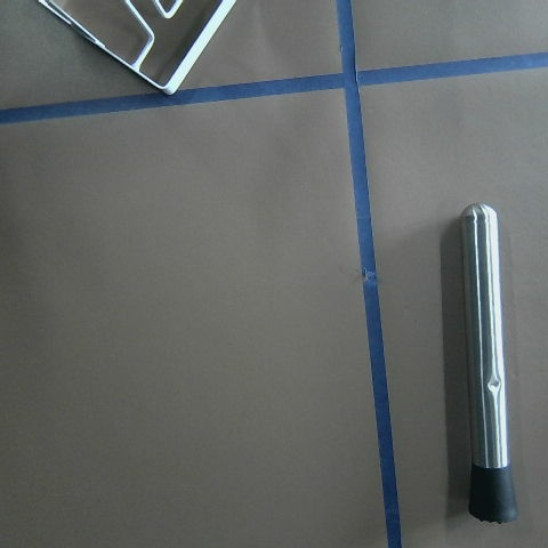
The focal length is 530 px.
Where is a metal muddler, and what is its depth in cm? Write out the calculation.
Position in the image: (492, 502)
Edges: (484, 204), (493, 520)
Apparent span = sqrt((493 - 484)**2 + (520 - 204)**2) = 316 px
Real span ~ 20.6 cm
Depth = focal length * real span / apparent span = 530 * 20.6 / 316 = 34.6 cm
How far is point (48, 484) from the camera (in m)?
0.373
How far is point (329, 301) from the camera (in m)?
0.366
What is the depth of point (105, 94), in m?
0.361
